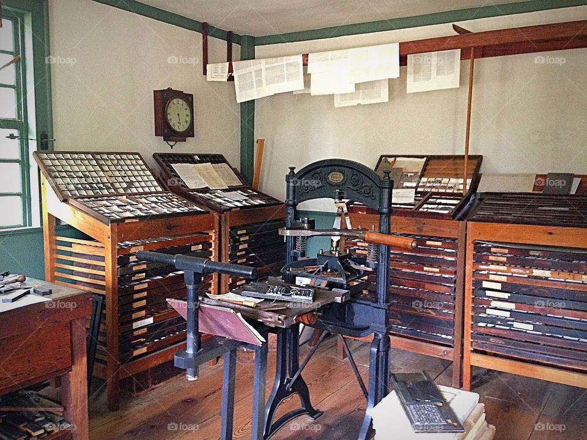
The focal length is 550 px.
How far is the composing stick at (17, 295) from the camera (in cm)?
255.5
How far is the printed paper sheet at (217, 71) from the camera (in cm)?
475.0
